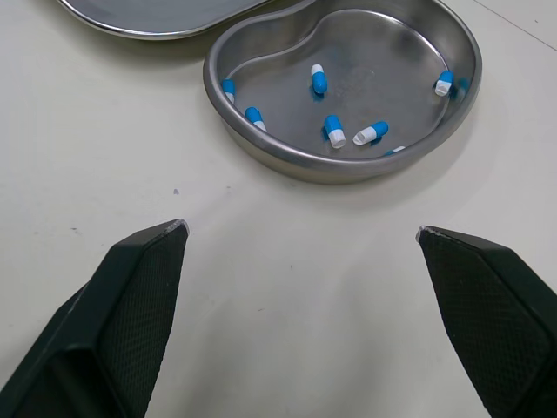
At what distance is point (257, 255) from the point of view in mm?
143

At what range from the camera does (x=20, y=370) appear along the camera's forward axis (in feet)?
0.171

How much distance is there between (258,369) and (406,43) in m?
0.226

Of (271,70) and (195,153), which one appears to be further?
(271,70)

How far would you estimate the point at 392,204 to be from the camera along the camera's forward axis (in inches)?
6.58

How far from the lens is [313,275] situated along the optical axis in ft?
0.466

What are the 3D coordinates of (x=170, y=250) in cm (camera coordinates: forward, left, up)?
(8.8, 2.8, -1.0)

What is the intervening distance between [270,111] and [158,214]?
0.080 metres

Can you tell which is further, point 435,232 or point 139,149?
point 139,149

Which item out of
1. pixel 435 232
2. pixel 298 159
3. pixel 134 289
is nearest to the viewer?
pixel 134 289

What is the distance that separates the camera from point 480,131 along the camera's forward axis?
205mm

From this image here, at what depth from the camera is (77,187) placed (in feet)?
0.471

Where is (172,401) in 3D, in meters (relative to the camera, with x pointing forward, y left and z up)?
(0.112, 0.035, -0.063)

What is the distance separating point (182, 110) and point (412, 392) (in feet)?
0.530

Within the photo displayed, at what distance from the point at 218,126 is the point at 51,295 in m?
0.103

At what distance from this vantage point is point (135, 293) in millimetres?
66

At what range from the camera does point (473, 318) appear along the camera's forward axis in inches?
2.97

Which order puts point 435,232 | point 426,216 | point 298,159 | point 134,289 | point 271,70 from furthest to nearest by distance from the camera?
point 271,70
point 426,216
point 298,159
point 435,232
point 134,289

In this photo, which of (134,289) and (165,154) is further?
(165,154)

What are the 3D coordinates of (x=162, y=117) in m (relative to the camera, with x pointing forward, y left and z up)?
(0.169, 0.059, 0.046)

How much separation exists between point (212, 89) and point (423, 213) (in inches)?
4.57

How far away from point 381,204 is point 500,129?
0.355ft

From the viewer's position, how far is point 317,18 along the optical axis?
21.2 centimetres
